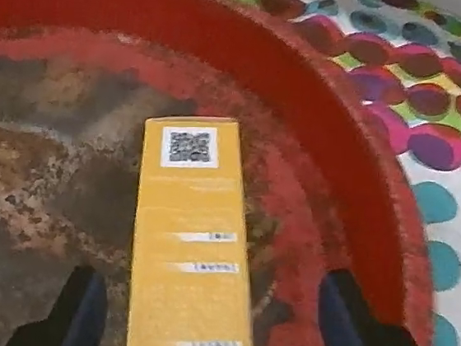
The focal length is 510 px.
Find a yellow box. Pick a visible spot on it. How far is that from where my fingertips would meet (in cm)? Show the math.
Where the fingertips would meet: pixel (214, 281), depth ≈ 12.9 cm
Yellow box: pixel (188, 307), depth ≈ 11.8 cm
Ahead = object depth - fingertip depth = 11.8 - 12.9 = -1.1 cm
Right of the fingertips ≈ -0.6 cm
Down from the fingertips ≈ 0.4 cm
Total distance = √(ahead² + right² + down²) = √((-1.1)² + (-0.6)² + 0.4²) = 1.3 cm
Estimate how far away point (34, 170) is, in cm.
21.0
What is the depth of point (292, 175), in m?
0.214
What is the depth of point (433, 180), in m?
0.215
